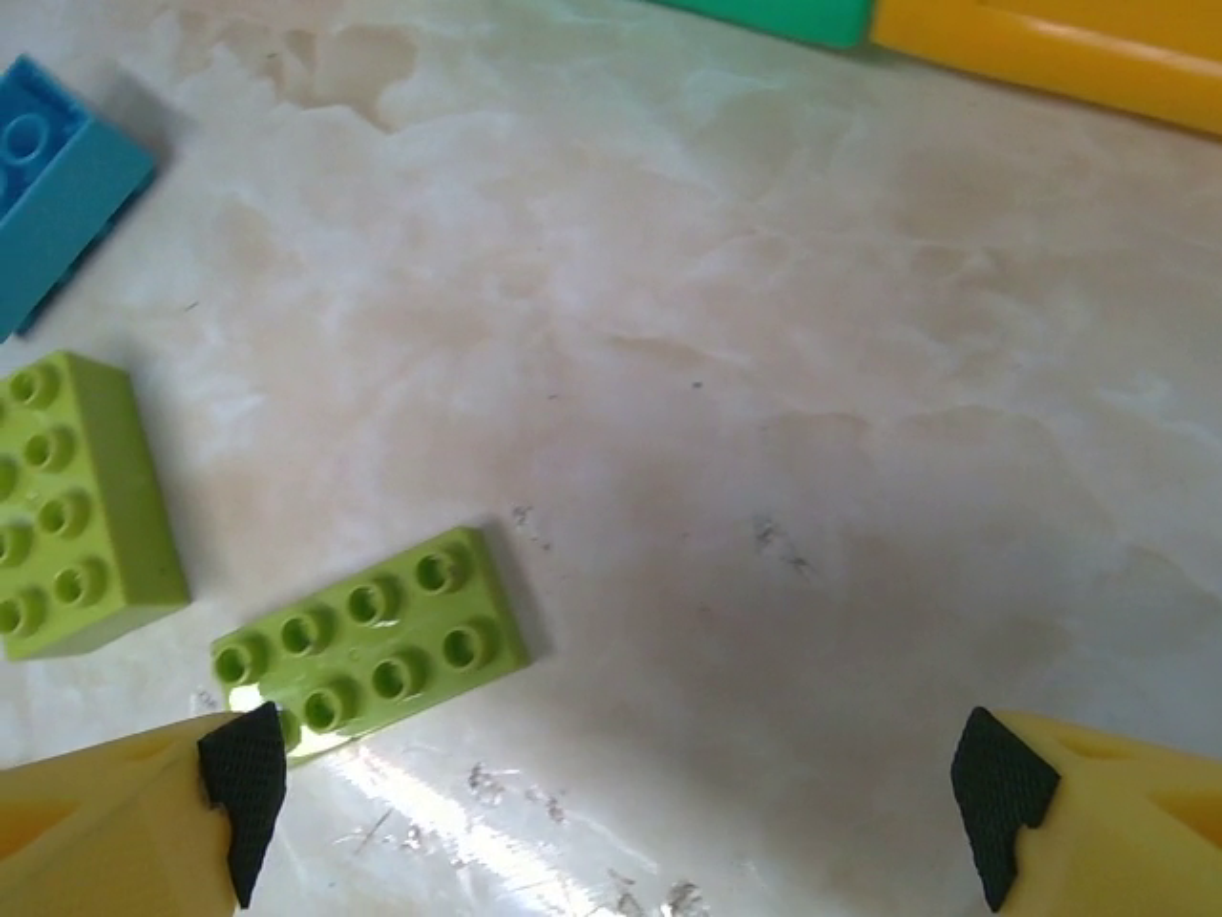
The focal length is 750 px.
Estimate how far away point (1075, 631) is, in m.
0.14
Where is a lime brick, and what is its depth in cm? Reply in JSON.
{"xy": [373, 640], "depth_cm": 15.4}
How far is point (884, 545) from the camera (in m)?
0.15
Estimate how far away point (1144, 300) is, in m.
0.14
